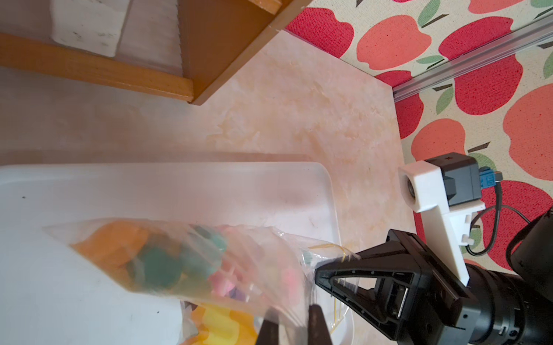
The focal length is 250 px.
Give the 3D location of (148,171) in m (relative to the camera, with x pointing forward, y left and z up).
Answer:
(0.228, 0.115, 0.000)

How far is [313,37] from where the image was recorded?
47.9 cm

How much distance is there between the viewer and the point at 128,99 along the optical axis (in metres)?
0.24

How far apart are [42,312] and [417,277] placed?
0.27 metres

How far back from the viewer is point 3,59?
0.17 metres

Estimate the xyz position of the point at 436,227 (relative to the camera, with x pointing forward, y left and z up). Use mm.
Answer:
(177, -118, -38)

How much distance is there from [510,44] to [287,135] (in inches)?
21.94

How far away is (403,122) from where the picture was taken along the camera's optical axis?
2.350ft

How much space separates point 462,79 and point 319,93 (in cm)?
43.4

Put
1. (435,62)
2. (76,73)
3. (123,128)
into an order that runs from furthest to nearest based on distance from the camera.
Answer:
1. (435,62)
2. (123,128)
3. (76,73)

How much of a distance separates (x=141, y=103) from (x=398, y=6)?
1.461 ft

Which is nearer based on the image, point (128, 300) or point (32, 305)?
point (32, 305)

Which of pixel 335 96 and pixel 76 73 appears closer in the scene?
pixel 76 73

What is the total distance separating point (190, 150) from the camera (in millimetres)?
270

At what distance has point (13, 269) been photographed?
0.17m

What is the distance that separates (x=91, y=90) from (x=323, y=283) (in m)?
0.25

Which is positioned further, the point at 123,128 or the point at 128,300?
the point at 123,128

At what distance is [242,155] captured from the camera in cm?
31.2

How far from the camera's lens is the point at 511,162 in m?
0.53

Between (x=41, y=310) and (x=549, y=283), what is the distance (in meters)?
0.35

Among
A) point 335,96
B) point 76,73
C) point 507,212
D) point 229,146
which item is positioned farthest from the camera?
point 507,212

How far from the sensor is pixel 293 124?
381 millimetres

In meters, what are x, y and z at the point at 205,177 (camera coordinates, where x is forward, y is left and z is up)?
(0.264, 0.074, -0.005)
